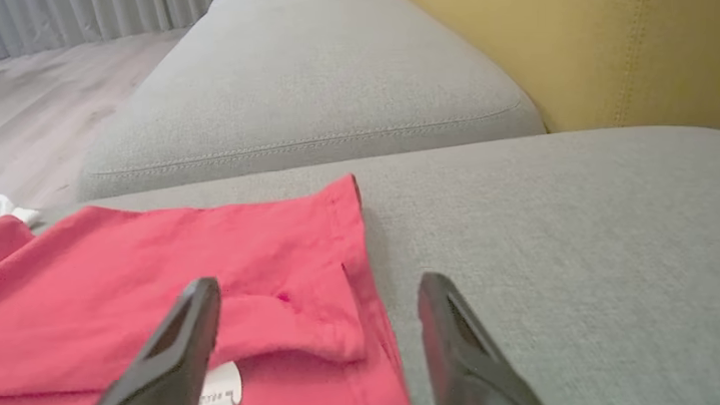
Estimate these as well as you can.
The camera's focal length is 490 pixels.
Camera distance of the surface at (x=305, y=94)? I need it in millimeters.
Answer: 590 mm
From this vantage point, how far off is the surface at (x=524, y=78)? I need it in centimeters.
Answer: 65.2 cm
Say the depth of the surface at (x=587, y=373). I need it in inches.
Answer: 7.3 in
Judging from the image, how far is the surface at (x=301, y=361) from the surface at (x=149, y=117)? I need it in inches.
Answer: 19.7 in
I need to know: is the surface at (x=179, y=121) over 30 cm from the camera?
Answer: Yes
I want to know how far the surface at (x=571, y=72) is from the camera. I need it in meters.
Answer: 0.552 m
